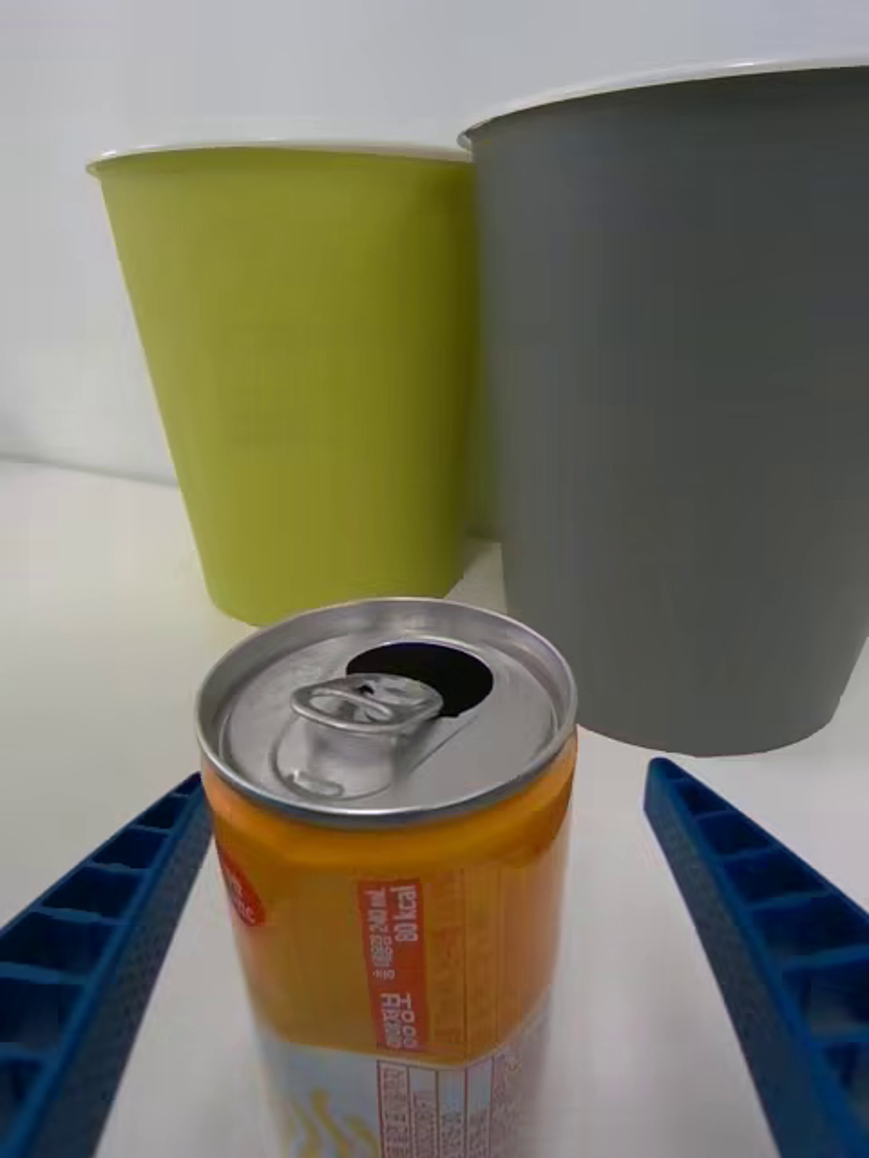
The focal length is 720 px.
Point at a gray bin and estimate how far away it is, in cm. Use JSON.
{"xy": [678, 339], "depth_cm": 21.4}
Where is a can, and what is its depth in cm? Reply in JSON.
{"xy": [390, 835], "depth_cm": 7.6}
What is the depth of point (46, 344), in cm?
63.1
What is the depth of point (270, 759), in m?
0.086
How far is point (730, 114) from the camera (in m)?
0.179
